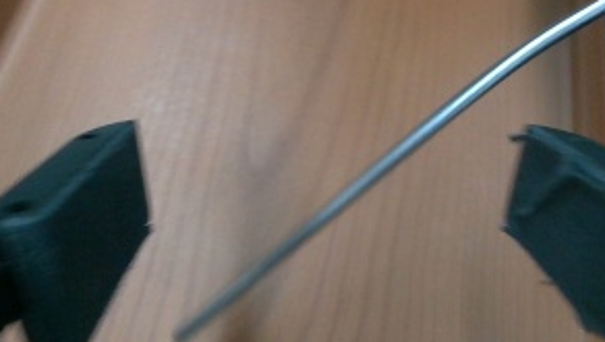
Depth estimate for the thin metal strip at (398, 148), please.
1. 0.104m
2. 0.190m
Answer: 2
Could you estimate how far the spot at (349, 316) is from the camera?
1. 0.291m
2. 0.519m
3. 0.164m
4. 0.092m
Answer: 3
Determine whether the spot at (270, 334) is positioned farther from the camera than the spot at (554, 92).
1. Yes
2. No
Answer: 2
Find the distance between the spot at (220, 3) and the camera.
1. 0.102m
2. 0.050m
3. 0.024m
4. 0.209m
Answer: 4
In three-dimensional space, how far apart are the thin metal strip at (398, 148) and the spot at (380, 243)?
1. 0.042m
2. 0.070m
3. 0.015m
4. 0.025m
Answer: 1
Give the depth of the spot at (280, 125) relative to the camera.
1. 0.298m
2. 0.470m
3. 0.120m
4. 0.189m
Answer: 4
how far is it the spot at (270, 334) to the spot at (554, 92)
1. 0.326m
2. 0.084m
3. 0.042m
4. 0.165m
Answer: 4
How far back from the lens is the spot at (222, 21)?
1. 0.426m
2. 0.205m
Answer: 2
